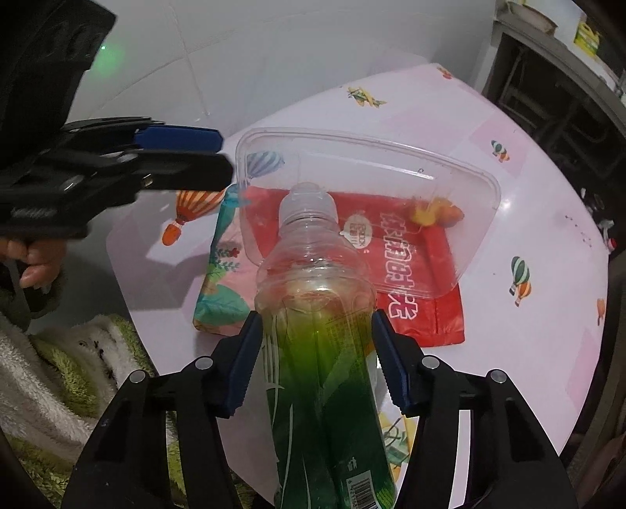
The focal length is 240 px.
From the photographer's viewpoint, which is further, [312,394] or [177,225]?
[177,225]

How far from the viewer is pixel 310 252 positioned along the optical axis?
0.126 m

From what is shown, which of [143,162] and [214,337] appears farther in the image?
[214,337]

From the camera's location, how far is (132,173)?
70 mm

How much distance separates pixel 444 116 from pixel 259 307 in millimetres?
339

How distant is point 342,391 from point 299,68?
45.2 centimetres

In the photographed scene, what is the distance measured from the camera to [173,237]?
20.8 cm

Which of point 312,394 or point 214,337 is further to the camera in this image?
point 214,337

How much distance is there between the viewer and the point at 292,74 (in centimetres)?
32.2

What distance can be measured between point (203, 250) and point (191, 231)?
0.027 meters

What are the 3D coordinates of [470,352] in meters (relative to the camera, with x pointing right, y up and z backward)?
(0.120, -0.073, -0.151)

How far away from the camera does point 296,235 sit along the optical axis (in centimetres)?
13.7

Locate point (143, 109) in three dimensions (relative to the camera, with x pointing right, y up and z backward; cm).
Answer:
(-21.8, 19.0, -19.8)

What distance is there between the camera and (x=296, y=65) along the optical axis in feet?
1.035

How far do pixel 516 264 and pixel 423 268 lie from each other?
0.357 feet

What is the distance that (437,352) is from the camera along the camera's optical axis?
0.509 ft

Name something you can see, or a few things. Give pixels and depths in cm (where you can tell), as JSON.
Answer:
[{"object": "fluffy green-white sleeve", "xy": [59, 372]}, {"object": "red snack bag", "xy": [423, 282], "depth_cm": 17.5}, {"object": "green label", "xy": [317, 325], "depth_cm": 10.5}, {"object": "clear plastic food box", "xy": [391, 184]}]

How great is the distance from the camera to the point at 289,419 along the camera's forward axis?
8.7 centimetres
